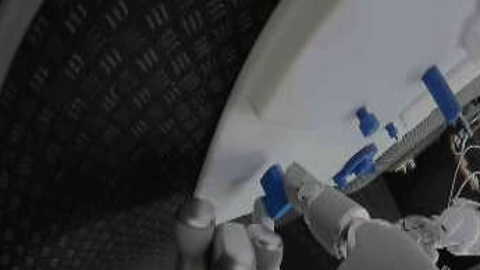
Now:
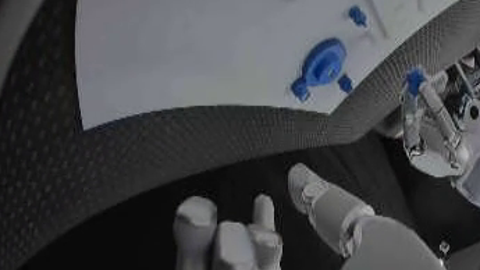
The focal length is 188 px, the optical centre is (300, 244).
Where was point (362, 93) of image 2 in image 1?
[378, 160]
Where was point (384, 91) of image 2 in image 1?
[395, 151]
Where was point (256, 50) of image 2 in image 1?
[320, 167]
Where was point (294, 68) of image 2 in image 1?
[339, 168]
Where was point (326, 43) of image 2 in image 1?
[365, 150]
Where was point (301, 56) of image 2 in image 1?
[346, 160]
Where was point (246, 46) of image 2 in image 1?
[316, 167]
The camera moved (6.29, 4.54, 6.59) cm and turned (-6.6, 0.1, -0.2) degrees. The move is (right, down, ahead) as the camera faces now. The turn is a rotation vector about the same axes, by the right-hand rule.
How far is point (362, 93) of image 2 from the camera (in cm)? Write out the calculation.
Match in image 1: (378, 160)
Lens distortion: too large to triangulate
Depth ≈ 35.7 cm
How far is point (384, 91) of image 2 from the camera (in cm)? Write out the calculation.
Match in image 1: (395, 151)
Lens distortion: too large to triangulate
Depth ≈ 40.5 cm
